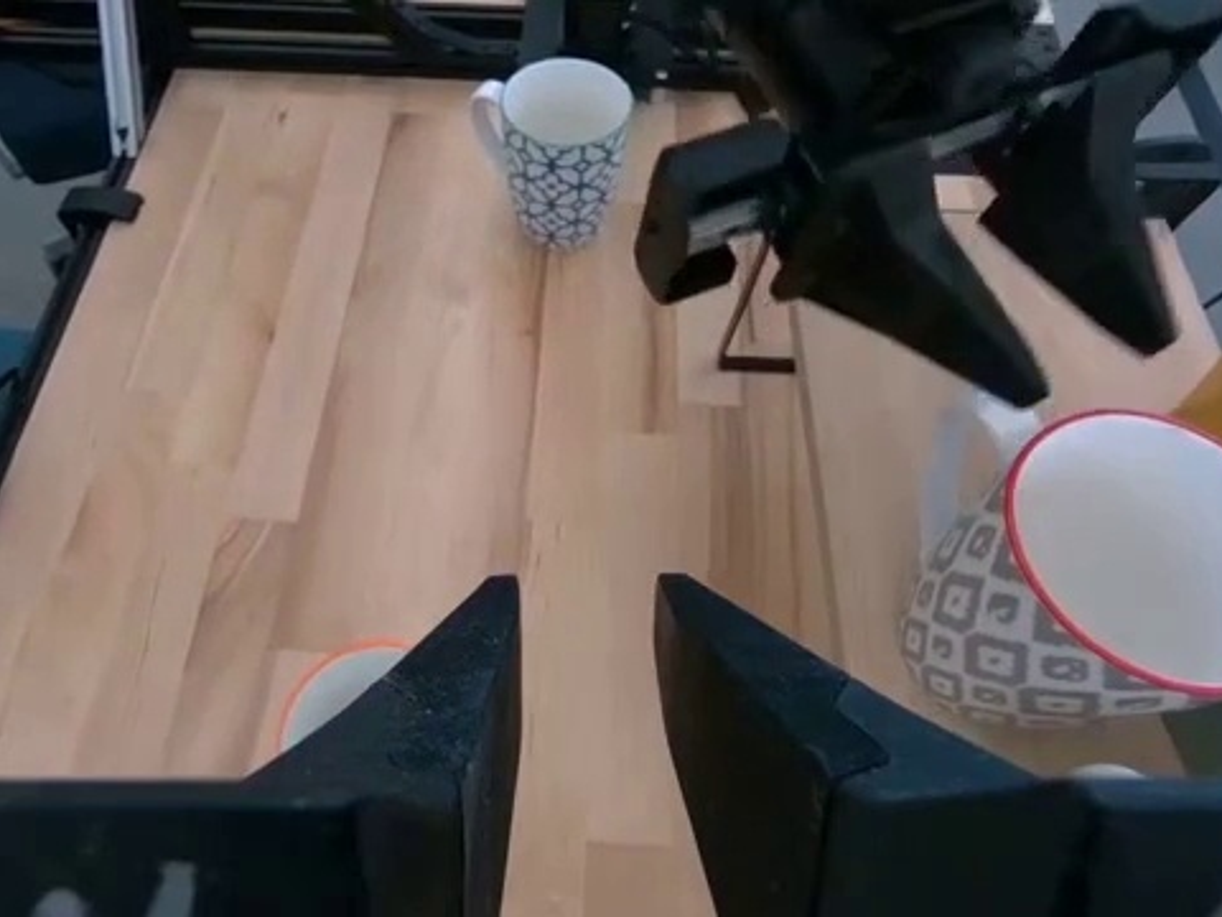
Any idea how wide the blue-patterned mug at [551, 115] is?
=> about 91 millimetres
